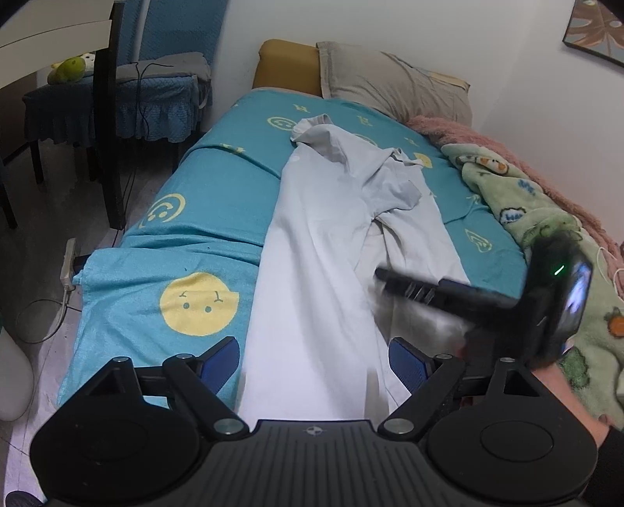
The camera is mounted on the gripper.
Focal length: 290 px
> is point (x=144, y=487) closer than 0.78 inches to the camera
No
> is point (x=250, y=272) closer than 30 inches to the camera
Yes
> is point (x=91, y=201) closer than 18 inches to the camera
No
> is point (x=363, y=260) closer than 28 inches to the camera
Yes
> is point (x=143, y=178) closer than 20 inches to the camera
No
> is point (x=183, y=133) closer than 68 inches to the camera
Yes
